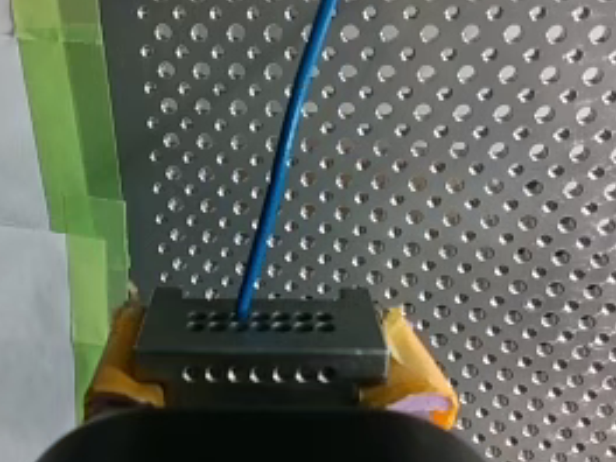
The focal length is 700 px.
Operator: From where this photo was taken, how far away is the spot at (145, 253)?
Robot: 43.1 centimetres
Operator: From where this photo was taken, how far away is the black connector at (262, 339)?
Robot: 11.5 centimetres
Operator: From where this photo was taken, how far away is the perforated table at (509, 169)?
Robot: 38.8 centimetres
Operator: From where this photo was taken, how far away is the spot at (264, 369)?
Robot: 11.3 centimetres
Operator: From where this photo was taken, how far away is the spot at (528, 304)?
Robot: 42.0 centimetres
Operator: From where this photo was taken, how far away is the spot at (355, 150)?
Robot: 39.1 centimetres
